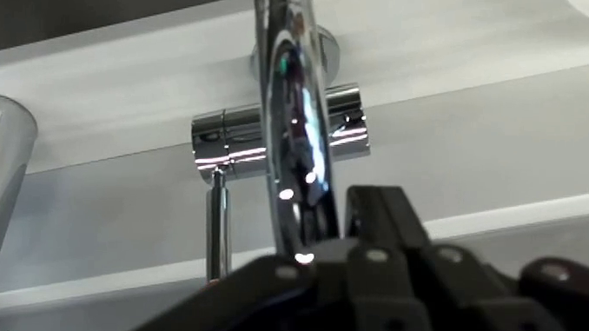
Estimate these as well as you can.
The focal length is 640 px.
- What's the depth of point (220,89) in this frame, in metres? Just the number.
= 0.410
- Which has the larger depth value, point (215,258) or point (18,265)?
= point (18,265)
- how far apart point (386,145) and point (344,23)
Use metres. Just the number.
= 0.080
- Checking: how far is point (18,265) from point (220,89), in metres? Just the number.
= 0.170
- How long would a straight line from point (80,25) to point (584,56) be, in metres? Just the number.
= 0.333
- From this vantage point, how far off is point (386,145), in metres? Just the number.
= 0.403
